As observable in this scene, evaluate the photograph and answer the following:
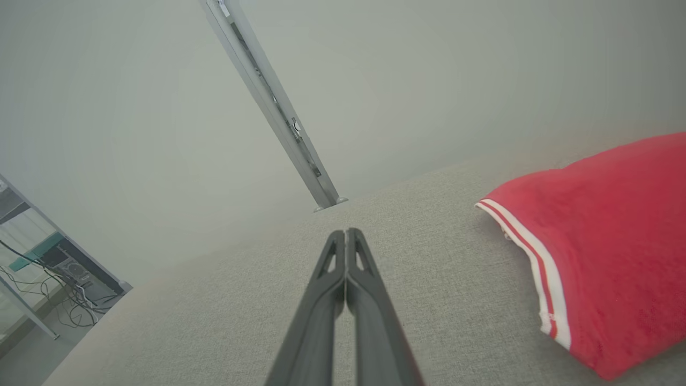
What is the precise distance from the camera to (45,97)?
69.9cm

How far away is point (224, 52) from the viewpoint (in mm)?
610

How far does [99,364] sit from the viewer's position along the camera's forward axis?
1.288 feet

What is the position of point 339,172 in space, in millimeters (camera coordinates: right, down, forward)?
(-6, -124, 772)

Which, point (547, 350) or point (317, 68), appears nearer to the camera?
point (547, 350)

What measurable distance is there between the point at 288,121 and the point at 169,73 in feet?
1.019

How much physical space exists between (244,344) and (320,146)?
21.84 inches

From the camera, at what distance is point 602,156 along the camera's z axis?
0.217 metres

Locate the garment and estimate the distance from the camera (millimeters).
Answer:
(605, 252), 158 millimeters

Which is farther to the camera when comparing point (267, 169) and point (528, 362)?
point (267, 169)

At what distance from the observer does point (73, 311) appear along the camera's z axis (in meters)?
1.477

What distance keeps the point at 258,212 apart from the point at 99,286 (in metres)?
1.343

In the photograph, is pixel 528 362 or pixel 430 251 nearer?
pixel 528 362

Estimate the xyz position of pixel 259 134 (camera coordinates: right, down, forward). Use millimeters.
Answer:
(-225, -219, 719)

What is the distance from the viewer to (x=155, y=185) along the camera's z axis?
2.757 feet

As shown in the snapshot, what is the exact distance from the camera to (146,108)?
0.700 meters

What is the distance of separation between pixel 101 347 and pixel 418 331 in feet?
1.784

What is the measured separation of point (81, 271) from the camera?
142.0 cm
